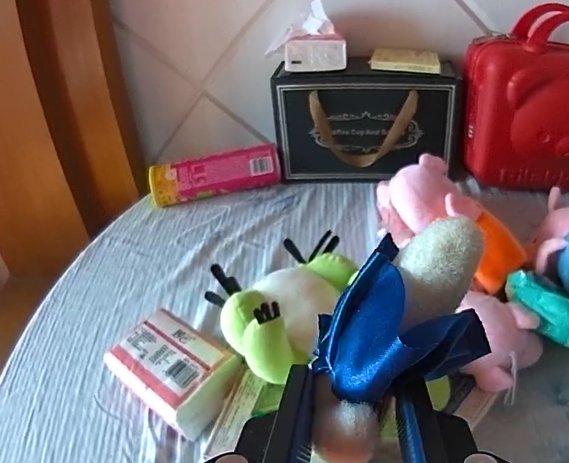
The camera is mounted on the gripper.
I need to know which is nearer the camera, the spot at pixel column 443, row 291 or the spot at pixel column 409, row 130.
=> The spot at pixel column 443, row 291.
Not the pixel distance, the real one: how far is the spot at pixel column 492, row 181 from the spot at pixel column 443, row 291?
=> 61.6 cm.
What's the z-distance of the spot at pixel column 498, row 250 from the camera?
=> 42.1 cm.
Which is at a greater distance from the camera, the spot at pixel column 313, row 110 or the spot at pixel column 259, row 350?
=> The spot at pixel column 313, row 110.
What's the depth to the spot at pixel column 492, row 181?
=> 64.1 cm.
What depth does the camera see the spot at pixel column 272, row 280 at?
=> 42.3 cm.
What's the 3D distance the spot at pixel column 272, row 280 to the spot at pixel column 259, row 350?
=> 8.8 cm.
